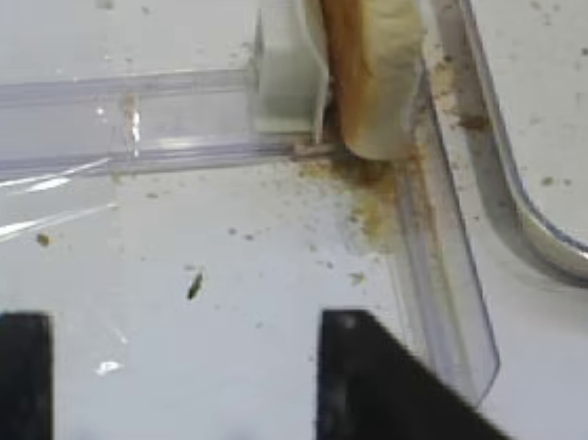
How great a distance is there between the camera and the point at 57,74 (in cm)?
33.3

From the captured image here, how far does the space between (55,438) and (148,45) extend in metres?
0.136

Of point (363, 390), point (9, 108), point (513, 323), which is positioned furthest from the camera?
point (9, 108)

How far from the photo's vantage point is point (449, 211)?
0.318 meters

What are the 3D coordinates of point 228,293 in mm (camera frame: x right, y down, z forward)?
(-19, 21, 299)

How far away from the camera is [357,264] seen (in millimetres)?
307

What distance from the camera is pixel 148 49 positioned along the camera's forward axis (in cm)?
34.1

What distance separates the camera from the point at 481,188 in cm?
32.3

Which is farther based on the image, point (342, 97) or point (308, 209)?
point (308, 209)

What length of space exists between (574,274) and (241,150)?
104 mm

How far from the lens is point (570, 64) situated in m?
0.346

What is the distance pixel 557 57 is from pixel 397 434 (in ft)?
0.911

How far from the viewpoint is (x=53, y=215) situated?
30.7 centimetres

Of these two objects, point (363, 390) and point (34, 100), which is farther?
point (34, 100)

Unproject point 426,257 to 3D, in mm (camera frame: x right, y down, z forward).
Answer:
(38, 11, 310)

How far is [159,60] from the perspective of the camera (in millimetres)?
338

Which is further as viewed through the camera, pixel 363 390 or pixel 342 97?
pixel 342 97

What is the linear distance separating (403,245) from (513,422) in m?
0.057

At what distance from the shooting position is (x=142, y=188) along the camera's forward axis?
314mm

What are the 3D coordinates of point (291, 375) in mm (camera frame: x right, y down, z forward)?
(-1, 43, 289)

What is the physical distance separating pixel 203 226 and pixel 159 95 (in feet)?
0.165

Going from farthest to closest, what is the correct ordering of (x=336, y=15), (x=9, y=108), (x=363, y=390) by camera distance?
(x=9, y=108)
(x=336, y=15)
(x=363, y=390)

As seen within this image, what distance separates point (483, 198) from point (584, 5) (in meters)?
0.086
